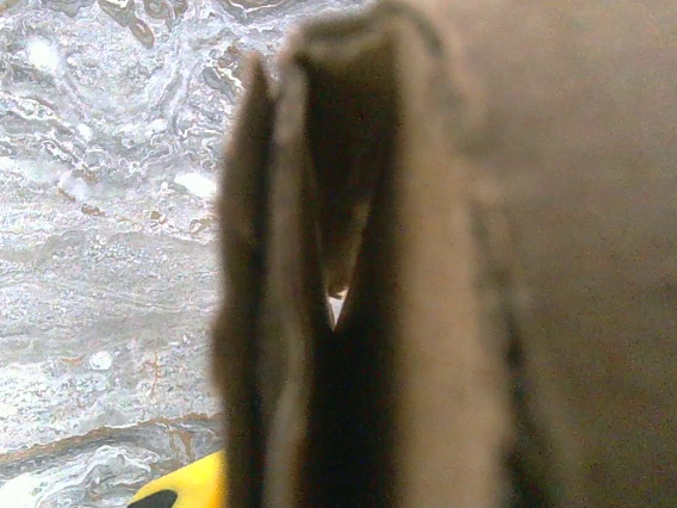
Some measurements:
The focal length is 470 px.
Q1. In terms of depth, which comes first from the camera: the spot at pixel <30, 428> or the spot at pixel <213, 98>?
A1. The spot at pixel <30, 428>.

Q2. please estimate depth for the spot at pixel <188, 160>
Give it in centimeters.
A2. About 28.2 centimeters.

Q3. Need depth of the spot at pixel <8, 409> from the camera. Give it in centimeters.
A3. About 22.6 centimeters.

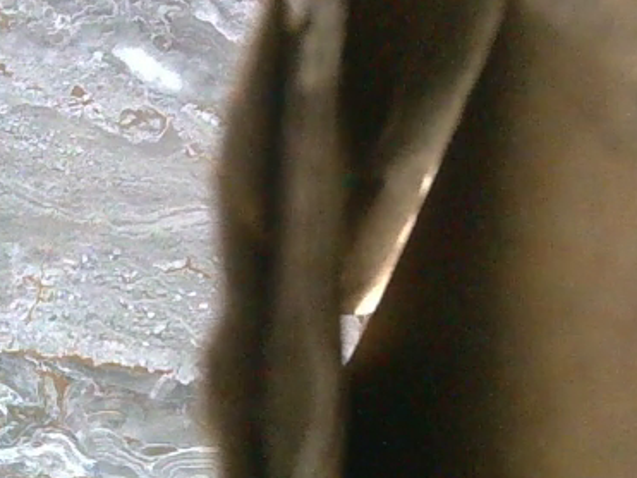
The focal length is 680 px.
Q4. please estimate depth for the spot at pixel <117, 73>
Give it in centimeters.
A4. About 30.8 centimeters.

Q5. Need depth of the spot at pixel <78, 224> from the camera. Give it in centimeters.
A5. About 29.8 centimeters.

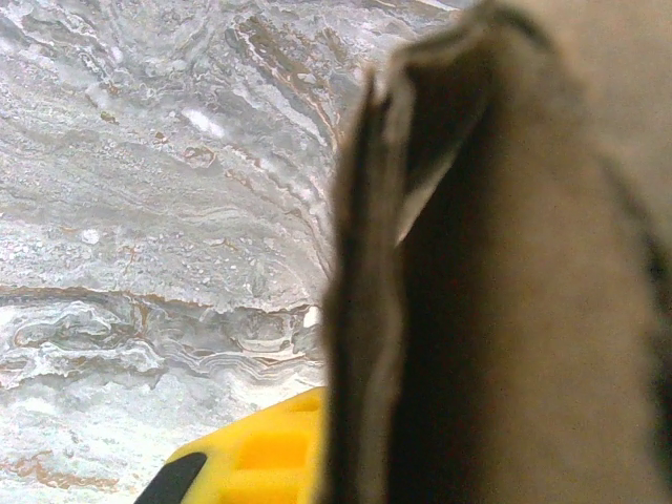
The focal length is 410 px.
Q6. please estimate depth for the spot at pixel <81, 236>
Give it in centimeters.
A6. About 27.6 centimeters.

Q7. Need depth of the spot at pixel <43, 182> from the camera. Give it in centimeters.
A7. About 26.6 centimeters.

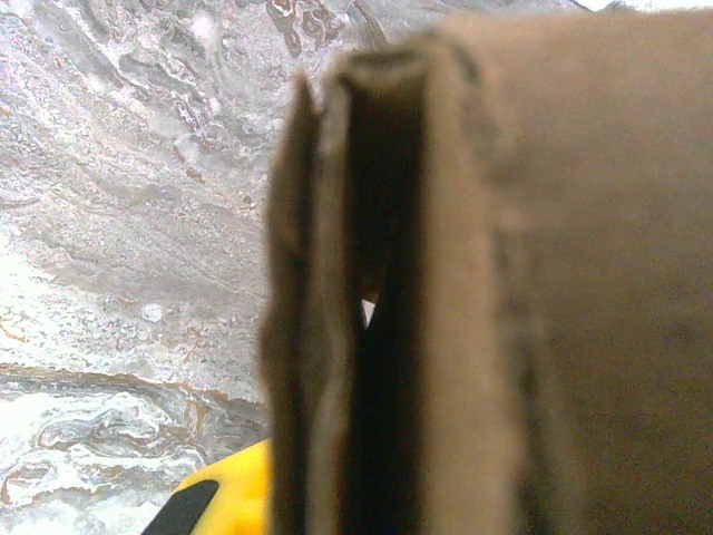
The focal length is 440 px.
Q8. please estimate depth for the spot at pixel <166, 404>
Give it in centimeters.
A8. About 24.1 centimeters.

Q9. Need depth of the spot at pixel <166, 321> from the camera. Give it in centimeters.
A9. About 24.4 centimeters.

